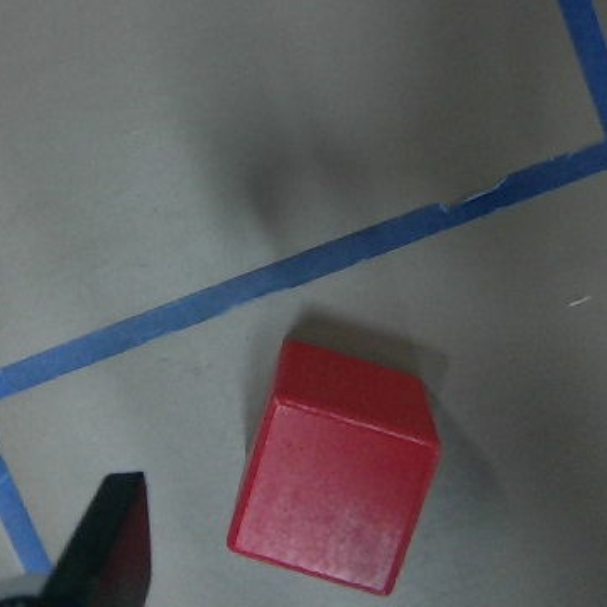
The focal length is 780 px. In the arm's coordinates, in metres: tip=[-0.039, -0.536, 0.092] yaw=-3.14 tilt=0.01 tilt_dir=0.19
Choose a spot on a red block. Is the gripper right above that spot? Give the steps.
Red block: pixel (340, 470)
Where the gripper would land: (363, 342)
Error right in the image ~ -0.009 m
Error up in the image ~ -0.023 m
Image right, in the arm's axes = (cos(yaw), sin(yaw)) = (cos(-3.14), sin(-3.14)) = (-1.000, -0.002)
Image up, in the arm's axes = (-sin(yaw), cos(yaw)) = (0.002, -1.000)
Move = error right * image right + error up * image up = -0.009 * (-1.000, -0.002) + (-0.023) * (0.002, -1.000) = (0.009, 0.023) m
Target = tip + move = (-0.039, -0.536) + (0.009, 0.023) = (-0.030, -0.513) m
Distance to move = sqrt(0.009**2 + 0.023**2) = 0.025 m
Lined up (within 0.02 m)? 0.025 >= 0.02, so no
